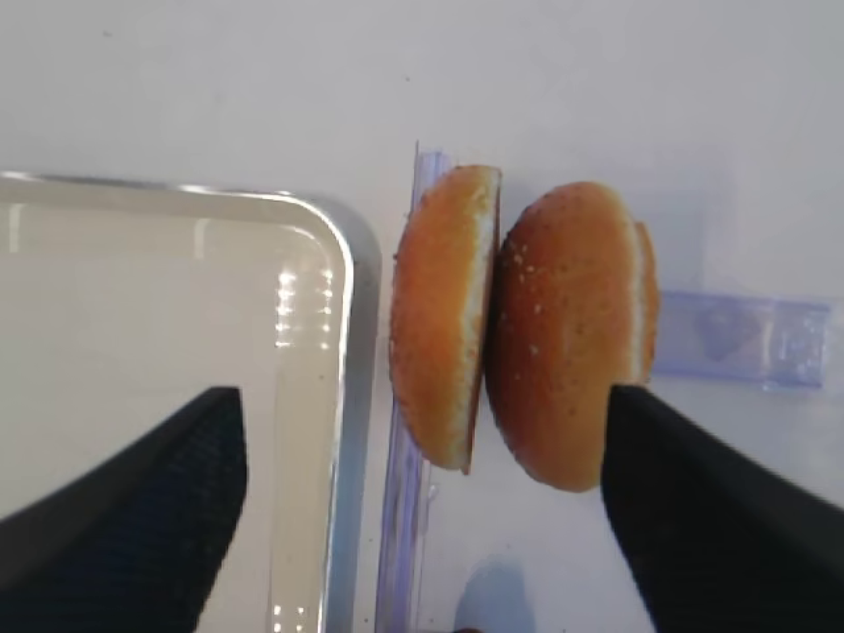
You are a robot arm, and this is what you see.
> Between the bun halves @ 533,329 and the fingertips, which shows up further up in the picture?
the bun halves @ 533,329
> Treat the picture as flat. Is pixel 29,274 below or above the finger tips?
above
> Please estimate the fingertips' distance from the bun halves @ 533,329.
60 millimeters
